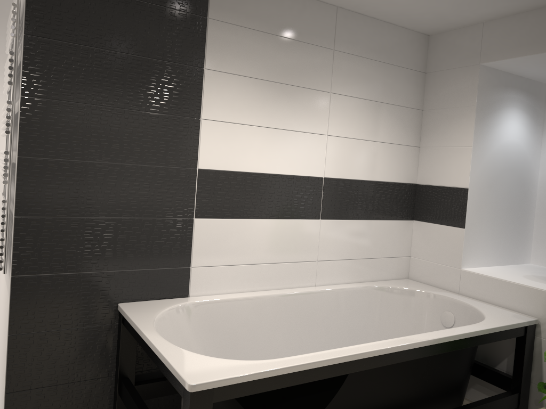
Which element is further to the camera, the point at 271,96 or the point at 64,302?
the point at 271,96

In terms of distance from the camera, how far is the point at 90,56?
2.32 m

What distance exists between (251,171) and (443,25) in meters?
1.75

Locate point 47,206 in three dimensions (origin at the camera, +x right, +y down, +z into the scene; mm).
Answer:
(-1081, 86, 2263)

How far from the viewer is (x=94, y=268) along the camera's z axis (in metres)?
2.40

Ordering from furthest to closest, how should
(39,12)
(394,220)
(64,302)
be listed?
(394,220)
(64,302)
(39,12)

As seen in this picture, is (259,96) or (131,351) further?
(259,96)

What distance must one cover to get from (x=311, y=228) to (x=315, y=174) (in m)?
0.35

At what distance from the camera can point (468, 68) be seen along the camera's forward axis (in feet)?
10.7

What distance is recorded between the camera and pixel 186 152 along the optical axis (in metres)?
2.61

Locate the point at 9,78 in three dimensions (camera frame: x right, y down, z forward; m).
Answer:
(-1.22, -0.52, 2.19)

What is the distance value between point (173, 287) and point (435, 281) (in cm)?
190

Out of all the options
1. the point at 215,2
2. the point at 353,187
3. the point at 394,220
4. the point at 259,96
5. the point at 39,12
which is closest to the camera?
the point at 39,12

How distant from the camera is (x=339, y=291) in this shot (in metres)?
3.15

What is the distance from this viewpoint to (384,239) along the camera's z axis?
3.47m

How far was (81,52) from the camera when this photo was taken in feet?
7.52

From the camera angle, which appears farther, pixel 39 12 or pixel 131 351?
pixel 131 351

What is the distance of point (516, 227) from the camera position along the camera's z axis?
11.7ft

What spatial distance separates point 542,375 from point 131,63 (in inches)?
114

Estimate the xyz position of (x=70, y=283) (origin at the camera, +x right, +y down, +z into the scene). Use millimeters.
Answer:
(-1006, 467, 2343)

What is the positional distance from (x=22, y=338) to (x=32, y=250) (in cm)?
42

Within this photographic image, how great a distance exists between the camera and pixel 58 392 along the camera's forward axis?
2.35m

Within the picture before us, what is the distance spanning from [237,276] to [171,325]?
1.76 ft
